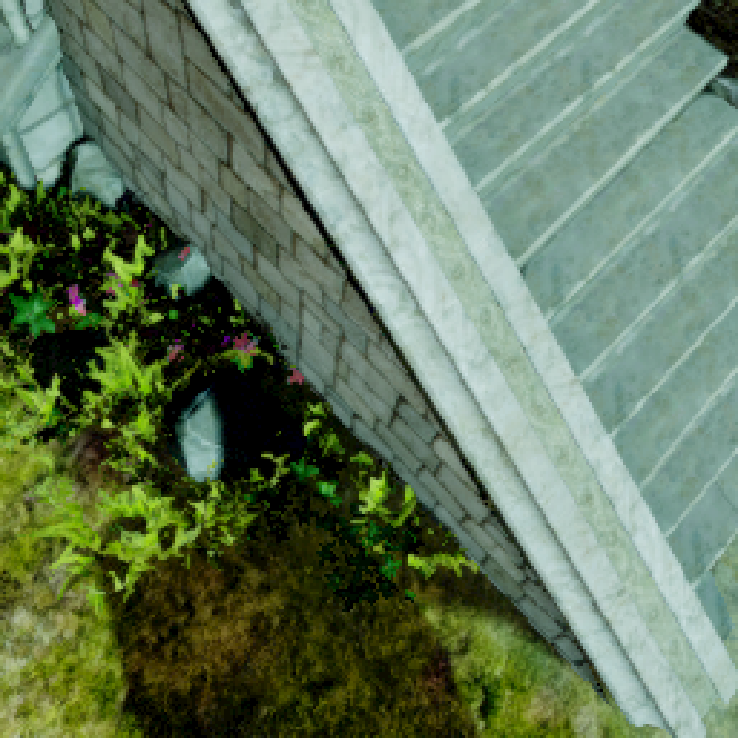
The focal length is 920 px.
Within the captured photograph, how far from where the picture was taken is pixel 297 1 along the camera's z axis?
3.29 meters

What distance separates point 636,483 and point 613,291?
960 millimetres

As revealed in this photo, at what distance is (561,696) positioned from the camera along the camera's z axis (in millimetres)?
5137

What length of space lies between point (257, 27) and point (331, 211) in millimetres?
815

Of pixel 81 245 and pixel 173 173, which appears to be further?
pixel 81 245

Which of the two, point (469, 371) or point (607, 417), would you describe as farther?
point (607, 417)

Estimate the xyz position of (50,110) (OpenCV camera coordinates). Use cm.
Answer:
(-190, -154, 523)

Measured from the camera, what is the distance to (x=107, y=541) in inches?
203

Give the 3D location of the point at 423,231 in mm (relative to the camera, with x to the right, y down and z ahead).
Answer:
(224, -589, 3775)

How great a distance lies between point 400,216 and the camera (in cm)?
367

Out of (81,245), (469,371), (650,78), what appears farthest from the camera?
(81,245)

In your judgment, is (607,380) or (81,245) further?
(81,245)

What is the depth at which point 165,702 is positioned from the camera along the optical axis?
195 inches

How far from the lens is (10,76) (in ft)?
15.6

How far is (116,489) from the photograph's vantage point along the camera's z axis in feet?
17.3

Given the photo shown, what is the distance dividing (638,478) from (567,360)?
914mm

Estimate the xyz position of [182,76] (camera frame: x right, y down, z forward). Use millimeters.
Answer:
(-802, -1257, 3747)

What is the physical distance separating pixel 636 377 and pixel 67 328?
3256 millimetres

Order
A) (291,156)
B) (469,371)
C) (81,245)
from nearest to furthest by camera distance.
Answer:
(291,156), (469,371), (81,245)

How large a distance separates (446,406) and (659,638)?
1735 mm

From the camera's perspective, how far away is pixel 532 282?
436cm

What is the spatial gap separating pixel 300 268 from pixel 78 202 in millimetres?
2191

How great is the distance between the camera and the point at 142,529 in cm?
520
